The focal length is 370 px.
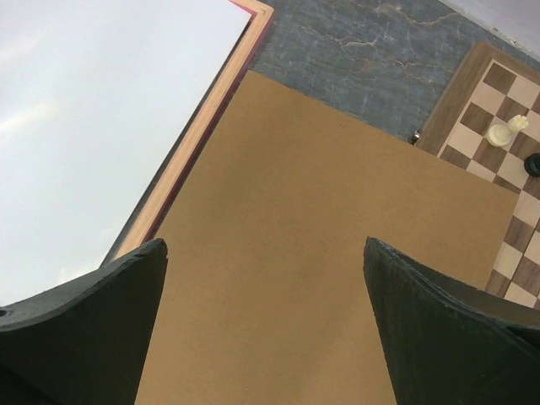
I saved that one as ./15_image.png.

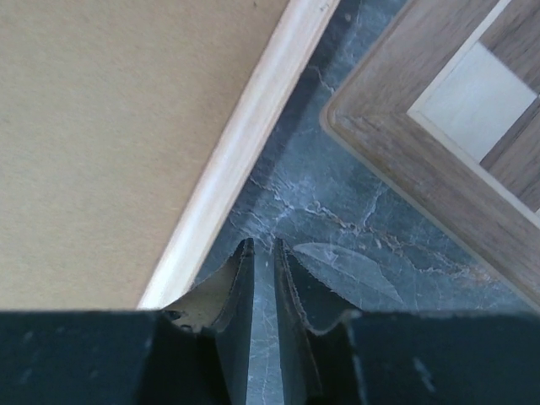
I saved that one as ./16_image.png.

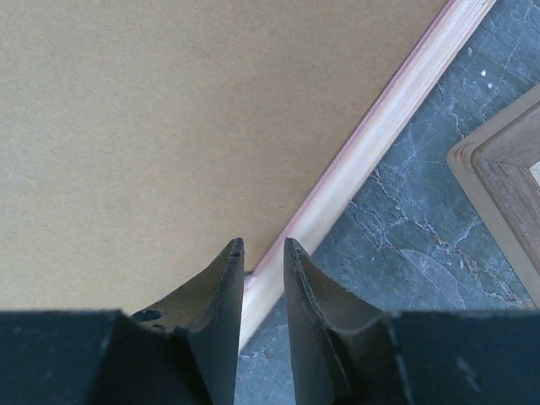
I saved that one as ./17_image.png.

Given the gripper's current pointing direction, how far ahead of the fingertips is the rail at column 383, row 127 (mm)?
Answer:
58 mm
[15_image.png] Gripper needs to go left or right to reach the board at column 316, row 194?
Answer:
right
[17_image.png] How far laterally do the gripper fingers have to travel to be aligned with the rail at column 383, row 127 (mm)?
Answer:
58 mm right
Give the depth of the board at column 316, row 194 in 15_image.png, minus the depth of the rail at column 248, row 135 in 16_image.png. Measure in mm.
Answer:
221 mm
